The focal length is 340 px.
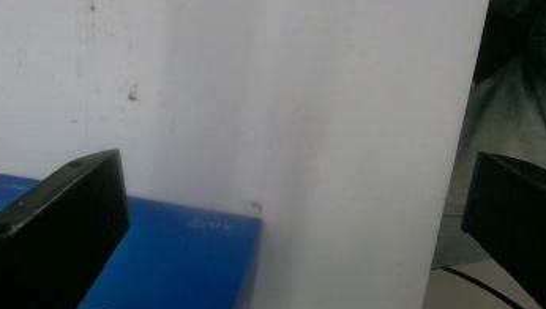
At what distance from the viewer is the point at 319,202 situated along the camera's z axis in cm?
27.8

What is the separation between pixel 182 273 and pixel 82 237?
0.13m

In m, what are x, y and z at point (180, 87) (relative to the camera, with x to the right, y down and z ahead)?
(-0.074, -0.054, 0.270)

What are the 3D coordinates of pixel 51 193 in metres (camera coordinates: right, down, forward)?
(-0.045, 0.008, 0.068)

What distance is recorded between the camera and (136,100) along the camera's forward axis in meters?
0.28

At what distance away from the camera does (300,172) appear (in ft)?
0.90

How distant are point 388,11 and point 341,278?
212 mm

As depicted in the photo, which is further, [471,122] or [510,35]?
[510,35]

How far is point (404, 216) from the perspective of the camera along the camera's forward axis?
27.4cm

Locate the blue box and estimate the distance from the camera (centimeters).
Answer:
(163,276), 19.0 centimeters

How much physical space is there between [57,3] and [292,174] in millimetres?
234

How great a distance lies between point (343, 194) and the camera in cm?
27.5

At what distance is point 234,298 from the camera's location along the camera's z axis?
0.18m

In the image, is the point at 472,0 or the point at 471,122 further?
the point at 471,122

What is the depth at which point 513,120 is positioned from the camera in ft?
1.22

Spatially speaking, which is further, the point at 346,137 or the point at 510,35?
the point at 510,35

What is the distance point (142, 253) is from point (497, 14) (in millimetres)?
465

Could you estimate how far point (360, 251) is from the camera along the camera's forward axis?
0.928 feet
